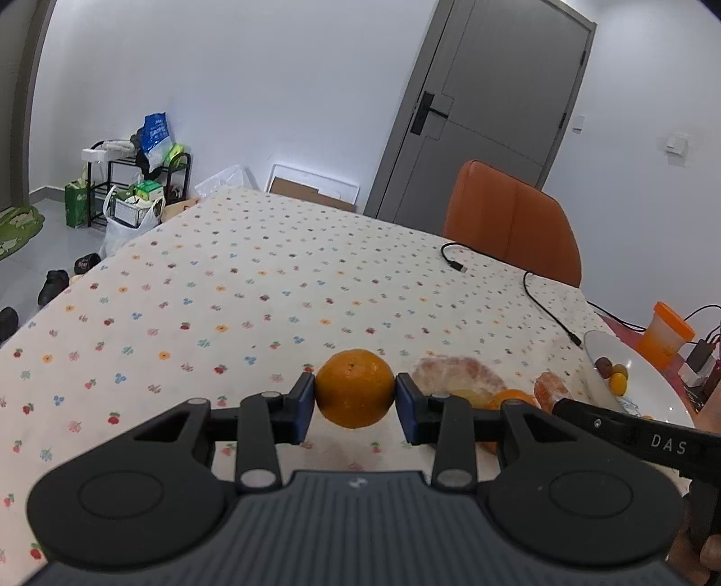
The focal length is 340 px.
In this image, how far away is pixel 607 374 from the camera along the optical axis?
0.983ft

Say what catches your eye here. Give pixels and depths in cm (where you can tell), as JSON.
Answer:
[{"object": "orange cup", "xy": [667, 334]}, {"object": "whole orange mandarin", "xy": [355, 388], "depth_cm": 13.3}]

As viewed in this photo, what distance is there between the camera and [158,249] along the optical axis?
0.271 metres

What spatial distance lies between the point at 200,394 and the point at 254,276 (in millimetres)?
141

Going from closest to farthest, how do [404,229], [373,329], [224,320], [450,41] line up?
1. [224,320]
2. [373,329]
3. [404,229]
4. [450,41]

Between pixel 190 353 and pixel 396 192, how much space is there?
1612 mm

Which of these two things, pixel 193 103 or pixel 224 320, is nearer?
pixel 224 320

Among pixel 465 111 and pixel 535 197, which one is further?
pixel 465 111

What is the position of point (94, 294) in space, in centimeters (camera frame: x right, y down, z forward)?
(-19.7, -0.5, 19.4)

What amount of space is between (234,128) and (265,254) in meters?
1.538

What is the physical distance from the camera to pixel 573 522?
0.133ft

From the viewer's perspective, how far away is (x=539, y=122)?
141.9cm

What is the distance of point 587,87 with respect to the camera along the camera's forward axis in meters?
1.199

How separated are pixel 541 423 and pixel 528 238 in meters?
0.770

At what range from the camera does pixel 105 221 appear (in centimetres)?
155.0

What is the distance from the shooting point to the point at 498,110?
1411 mm

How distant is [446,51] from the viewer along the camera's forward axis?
1267 mm

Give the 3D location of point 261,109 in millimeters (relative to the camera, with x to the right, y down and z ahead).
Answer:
(-490, -964, 1443)
